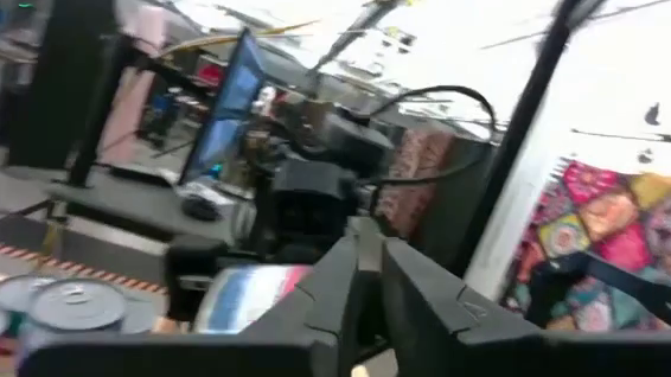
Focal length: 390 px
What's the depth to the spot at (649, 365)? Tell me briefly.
In camera coordinates, the spot at (649, 365) has a depth of 1.4 inches.

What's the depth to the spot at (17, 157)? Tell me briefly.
In camera coordinates, the spot at (17, 157) has a depth of 126.0 inches.

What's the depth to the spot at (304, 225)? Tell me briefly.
In camera coordinates, the spot at (304, 225) has a depth of 10.5 inches.

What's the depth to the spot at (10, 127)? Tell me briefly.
In camera coordinates, the spot at (10, 127) has a depth of 126.0 inches.

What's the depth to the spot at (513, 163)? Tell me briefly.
In camera coordinates, the spot at (513, 163) has a depth of 26.6 inches.

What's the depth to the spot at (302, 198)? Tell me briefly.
In camera coordinates, the spot at (302, 198) has a depth of 9.8 inches.

